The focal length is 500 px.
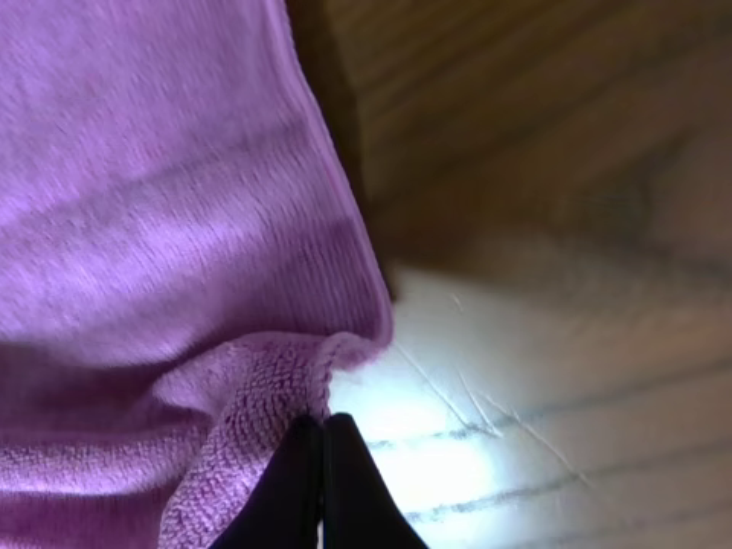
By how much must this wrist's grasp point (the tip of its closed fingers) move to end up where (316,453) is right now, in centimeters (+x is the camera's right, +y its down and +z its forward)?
(0.2, -0.7, -1.9)

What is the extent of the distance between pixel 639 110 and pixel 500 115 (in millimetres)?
29

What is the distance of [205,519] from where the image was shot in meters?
0.11

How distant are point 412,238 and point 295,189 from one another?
33 millimetres

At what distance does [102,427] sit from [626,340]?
6.00 inches

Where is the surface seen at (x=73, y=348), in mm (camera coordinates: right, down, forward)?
(-94, 24, 151)

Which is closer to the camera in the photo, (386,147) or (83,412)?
(386,147)

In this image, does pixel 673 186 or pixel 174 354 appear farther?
pixel 174 354

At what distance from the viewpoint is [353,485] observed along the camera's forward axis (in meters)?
0.07

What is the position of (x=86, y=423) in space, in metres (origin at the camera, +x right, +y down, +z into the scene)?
(-0.091, 0.048, 0.152)

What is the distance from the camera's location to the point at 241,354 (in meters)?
0.13

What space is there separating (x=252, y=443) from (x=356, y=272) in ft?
0.17

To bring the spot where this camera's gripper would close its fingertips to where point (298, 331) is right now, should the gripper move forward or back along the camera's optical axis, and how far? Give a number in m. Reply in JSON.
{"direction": "forward", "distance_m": 0.040}

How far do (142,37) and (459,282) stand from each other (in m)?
0.10

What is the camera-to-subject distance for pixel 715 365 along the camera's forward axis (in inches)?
4.90

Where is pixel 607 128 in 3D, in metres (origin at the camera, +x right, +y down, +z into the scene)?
(0.054, -0.033, 0.117)

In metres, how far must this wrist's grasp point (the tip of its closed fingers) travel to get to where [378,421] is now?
0.05

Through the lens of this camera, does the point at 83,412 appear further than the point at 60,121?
Yes

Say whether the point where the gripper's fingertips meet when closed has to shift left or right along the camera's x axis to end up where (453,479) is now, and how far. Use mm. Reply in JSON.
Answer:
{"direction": "right", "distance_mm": 34}

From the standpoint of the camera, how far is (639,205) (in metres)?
0.12

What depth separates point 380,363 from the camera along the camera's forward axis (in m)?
0.14

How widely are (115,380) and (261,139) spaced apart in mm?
90

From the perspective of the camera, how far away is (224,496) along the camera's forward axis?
0.10 m

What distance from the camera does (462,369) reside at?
13.5cm

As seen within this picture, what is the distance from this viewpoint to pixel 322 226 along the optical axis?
12.8cm
